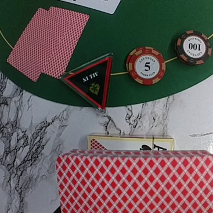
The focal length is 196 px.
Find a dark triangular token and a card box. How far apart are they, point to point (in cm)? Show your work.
Dark triangular token: at (91, 79), depth ≈ 21.6 cm
Card box: at (131, 143), depth ≈ 19.9 cm
Gap in the image plane ≈ 8.2 cm
Depth gap = 21.6 - 19.9 = 1.7 cm
Distance = √(gap in the image plane² + depth gap²) = √(8.2² + 1.7²) = 8.4 cm
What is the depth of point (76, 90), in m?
0.216
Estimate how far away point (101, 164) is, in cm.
6.5
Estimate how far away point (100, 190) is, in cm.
6.5
